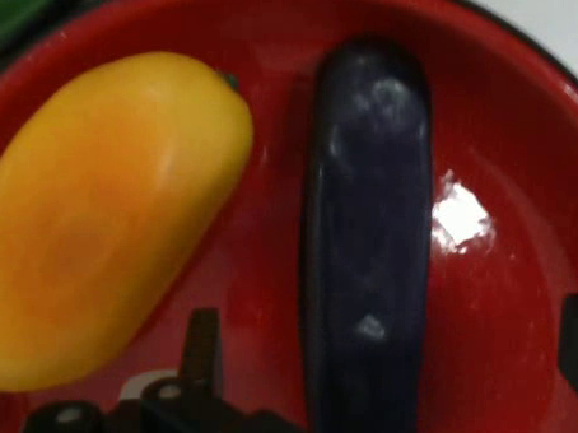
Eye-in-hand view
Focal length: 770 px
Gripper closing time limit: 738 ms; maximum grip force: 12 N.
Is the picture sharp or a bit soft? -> The picture is a bit soft and blurry.
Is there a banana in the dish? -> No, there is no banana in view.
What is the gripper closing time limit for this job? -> The gripper closing time limit is 738 ms.
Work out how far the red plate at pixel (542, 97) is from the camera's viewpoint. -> around 22.7 cm
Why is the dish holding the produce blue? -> The dish is actually red, not blue.
